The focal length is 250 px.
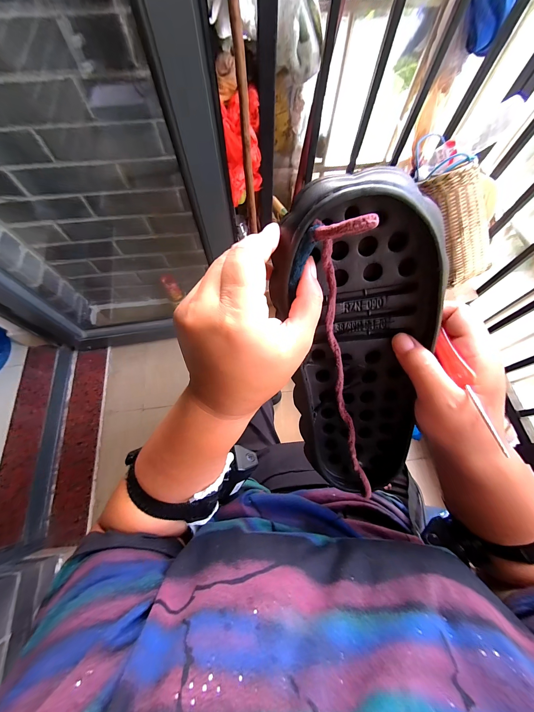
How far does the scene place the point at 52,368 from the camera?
103.9cm

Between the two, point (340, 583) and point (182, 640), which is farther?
point (340, 583)

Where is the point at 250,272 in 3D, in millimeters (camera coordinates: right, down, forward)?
(-9, -44, 133)

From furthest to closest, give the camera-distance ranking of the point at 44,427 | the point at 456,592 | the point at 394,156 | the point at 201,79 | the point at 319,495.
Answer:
the point at 44,427
the point at 394,156
the point at 201,79
the point at 319,495
the point at 456,592

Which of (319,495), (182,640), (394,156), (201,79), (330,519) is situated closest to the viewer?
(182,640)

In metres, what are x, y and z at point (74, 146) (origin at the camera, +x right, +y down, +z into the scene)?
(-0.874, -0.949, 1.152)

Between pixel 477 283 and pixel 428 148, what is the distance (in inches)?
19.52

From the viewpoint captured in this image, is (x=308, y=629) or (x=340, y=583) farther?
(x=340, y=583)

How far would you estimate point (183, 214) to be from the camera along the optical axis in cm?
73.1

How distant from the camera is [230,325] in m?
0.128

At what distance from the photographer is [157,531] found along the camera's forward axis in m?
0.230

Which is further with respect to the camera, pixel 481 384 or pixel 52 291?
pixel 52 291

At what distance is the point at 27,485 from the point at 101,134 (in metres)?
1.573

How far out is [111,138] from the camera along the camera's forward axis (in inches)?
49.90

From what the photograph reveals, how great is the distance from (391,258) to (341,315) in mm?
49

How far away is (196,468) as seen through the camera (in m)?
0.205

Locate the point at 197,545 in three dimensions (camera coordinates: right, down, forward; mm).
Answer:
(-58, 157, 211)

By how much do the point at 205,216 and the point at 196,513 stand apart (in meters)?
0.584

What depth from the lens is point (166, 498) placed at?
0.218 metres

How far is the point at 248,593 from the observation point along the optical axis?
0.549ft

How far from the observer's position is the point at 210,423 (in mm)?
184

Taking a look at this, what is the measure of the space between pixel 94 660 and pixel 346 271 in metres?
0.272

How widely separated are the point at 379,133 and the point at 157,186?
0.766 metres
